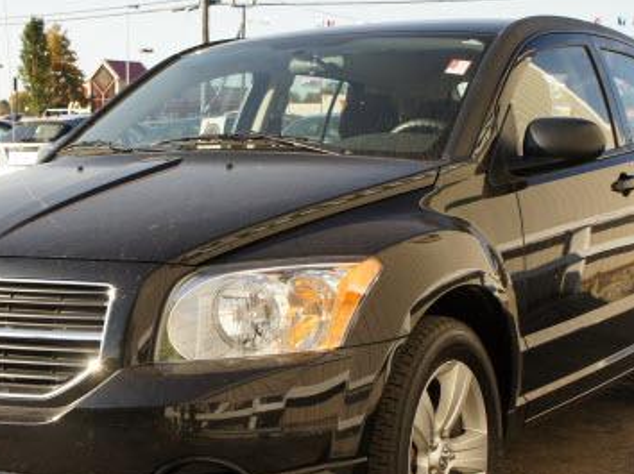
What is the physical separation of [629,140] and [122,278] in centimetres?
274

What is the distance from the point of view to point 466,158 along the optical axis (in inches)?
156

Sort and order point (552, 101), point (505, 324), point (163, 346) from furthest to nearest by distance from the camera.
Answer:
point (552, 101) → point (505, 324) → point (163, 346)

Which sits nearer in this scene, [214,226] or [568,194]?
[214,226]

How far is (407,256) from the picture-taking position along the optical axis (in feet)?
11.1

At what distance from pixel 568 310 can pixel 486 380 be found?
2.44ft

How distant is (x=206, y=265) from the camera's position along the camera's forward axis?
10.3ft

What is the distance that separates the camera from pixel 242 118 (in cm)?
451

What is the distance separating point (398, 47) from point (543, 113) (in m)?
0.55

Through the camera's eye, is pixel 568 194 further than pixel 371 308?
Yes

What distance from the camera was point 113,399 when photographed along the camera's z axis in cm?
297

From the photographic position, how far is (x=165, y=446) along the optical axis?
2.95 metres

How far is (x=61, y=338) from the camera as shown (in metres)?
3.07

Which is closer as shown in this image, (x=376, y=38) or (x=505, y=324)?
(x=505, y=324)

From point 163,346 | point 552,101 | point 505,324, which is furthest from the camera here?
point 552,101

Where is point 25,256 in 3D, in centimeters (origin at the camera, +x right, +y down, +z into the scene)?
(-73, 5, 320)

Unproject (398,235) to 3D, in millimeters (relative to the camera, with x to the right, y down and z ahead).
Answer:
(217, -4, 3429)

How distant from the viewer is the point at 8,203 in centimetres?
365

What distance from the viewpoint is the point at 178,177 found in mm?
3806

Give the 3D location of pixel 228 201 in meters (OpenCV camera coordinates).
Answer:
(-0.24, -0.10, 3.46)

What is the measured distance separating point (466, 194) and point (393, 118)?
1.49 feet

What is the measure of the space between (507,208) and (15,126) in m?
18.1

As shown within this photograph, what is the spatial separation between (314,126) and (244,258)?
48.1 inches
